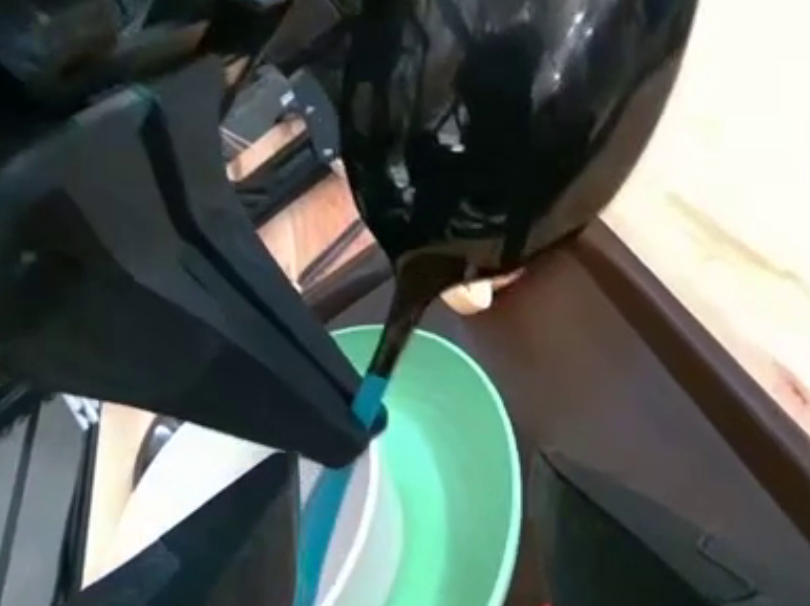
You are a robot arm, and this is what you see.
Operator: Which way should the end effector shift to line up with the spoon located at <510, 76>, left or right?
Robot: Right, no doubt.
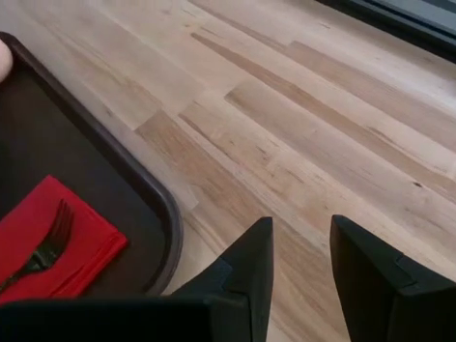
Operator: Which way should the end effector shift to line up with the fork located at <46, 254>, left or right?
Robot: Left, no doubt.
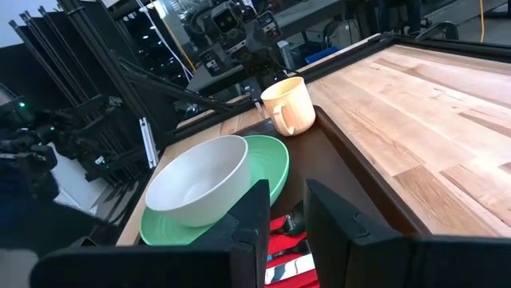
Operator: Which way should the end effector shift to line up with the spoon located at <291, 228>, left or right?
Robot: Right, no doubt.
